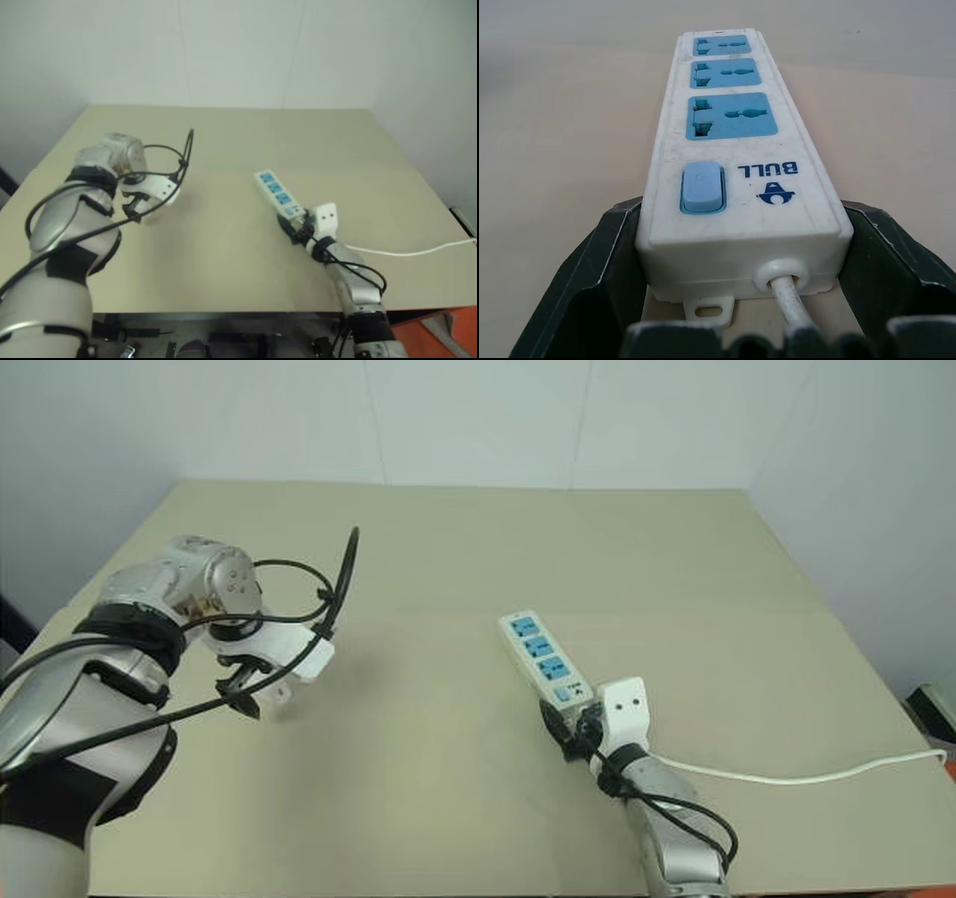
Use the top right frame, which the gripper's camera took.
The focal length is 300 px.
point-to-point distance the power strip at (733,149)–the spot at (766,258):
1.4 inches
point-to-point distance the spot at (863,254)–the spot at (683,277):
1.8 inches
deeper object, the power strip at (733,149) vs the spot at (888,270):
the power strip at (733,149)
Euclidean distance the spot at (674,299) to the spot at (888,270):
2.2 inches
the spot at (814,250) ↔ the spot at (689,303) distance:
1.6 inches
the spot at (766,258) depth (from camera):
3.0 inches
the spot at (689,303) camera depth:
3.4 inches
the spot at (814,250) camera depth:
2.9 inches
